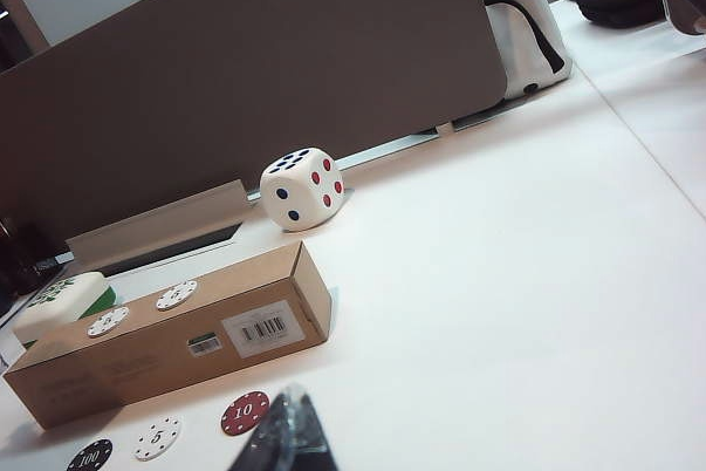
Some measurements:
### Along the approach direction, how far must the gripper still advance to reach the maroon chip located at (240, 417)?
18.5 cm forward.

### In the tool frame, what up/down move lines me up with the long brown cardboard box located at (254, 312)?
In the gripper's frame, the vertical correction needed to align with the long brown cardboard box located at (254, 312) is 23.1 cm down.

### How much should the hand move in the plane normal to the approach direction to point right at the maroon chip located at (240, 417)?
Move 7.1 cm left and 27.0 cm down to align with the maroon chip located at (240, 417).

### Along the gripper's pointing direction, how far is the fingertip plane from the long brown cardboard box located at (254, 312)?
Around 25.3 cm forward.

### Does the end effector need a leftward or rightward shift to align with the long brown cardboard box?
Left!

